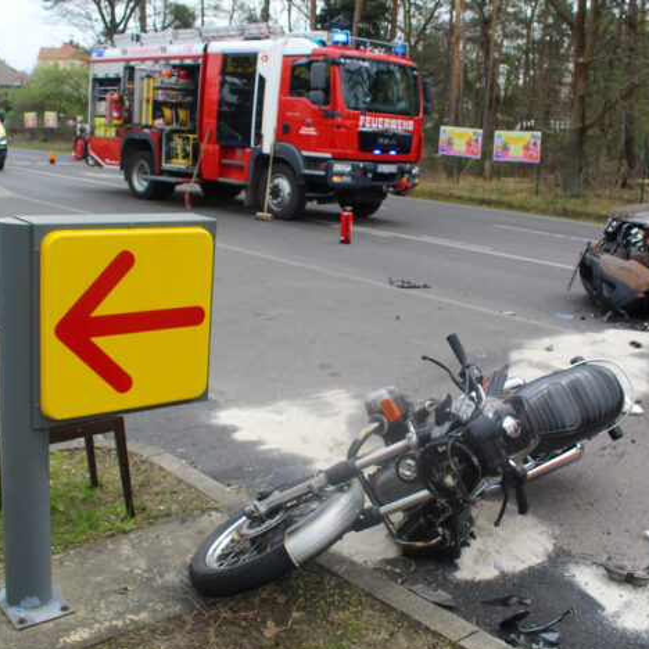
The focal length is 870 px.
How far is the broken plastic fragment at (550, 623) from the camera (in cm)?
343.9
